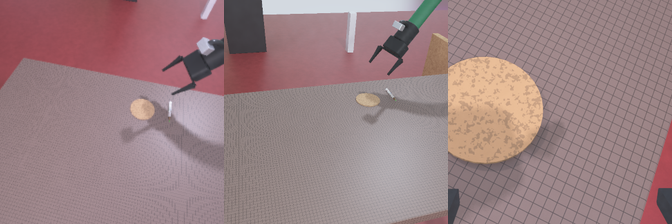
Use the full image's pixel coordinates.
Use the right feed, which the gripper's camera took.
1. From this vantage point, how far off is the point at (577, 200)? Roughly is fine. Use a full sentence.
Along the camera's viewing axis, the point at (577, 200) is 27 centimetres out.
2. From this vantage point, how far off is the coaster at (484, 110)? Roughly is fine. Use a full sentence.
Along the camera's viewing axis, the coaster at (484, 110) is 28 centimetres out.
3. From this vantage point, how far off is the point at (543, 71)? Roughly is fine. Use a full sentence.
Along the camera's viewing axis, the point at (543, 71) is 31 centimetres out.
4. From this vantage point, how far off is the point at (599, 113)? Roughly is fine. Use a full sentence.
Along the camera's viewing axis, the point at (599, 113) is 30 centimetres out.
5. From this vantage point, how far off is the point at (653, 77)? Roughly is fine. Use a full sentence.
Along the camera's viewing axis, the point at (653, 77) is 33 centimetres out.
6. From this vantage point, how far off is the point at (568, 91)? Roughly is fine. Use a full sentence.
Along the camera's viewing axis, the point at (568, 91) is 30 centimetres out.
